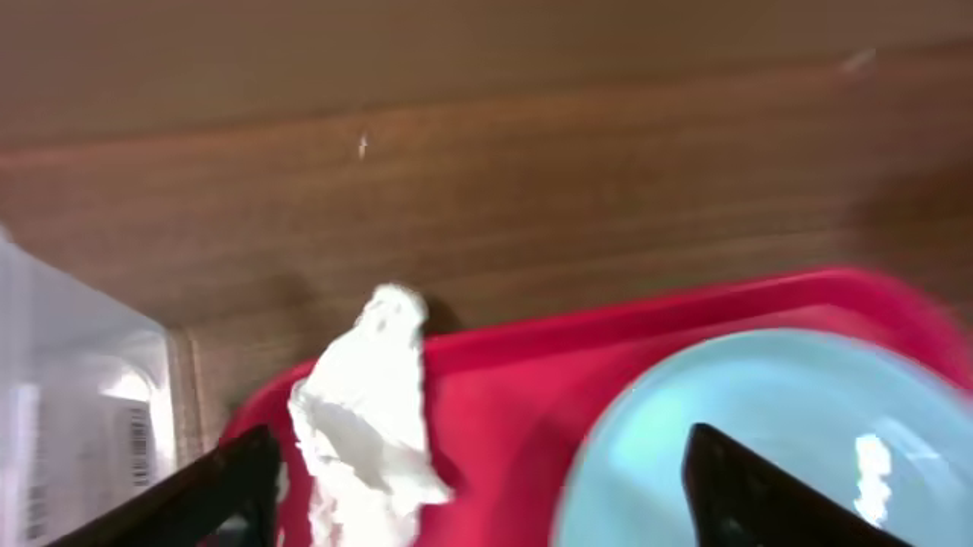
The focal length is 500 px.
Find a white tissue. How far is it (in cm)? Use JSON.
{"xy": [356, 401], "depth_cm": 18.2}
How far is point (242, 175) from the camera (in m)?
0.243
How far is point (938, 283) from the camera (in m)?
0.234
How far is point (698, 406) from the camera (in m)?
0.206
